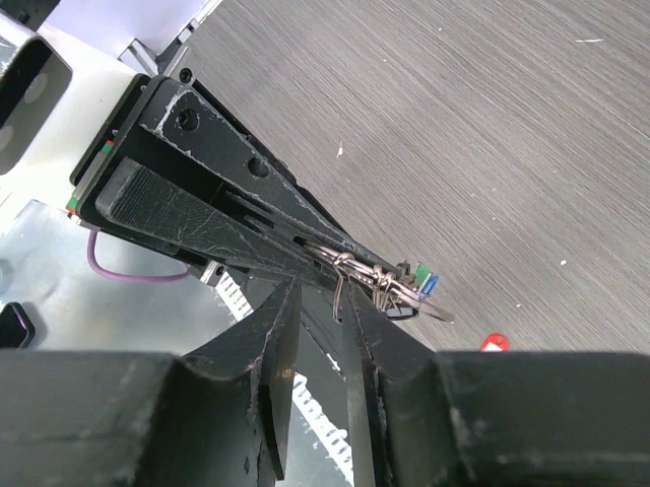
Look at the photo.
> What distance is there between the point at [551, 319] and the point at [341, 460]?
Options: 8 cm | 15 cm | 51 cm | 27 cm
27 cm
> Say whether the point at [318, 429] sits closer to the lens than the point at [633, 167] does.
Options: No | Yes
No
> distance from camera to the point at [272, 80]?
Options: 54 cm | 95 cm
54 cm
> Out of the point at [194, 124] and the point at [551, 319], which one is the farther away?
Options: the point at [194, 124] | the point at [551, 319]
the point at [551, 319]
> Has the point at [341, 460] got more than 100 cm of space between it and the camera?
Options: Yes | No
No
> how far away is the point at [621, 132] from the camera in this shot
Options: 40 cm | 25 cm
40 cm
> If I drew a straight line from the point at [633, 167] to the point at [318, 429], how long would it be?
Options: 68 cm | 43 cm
43 cm
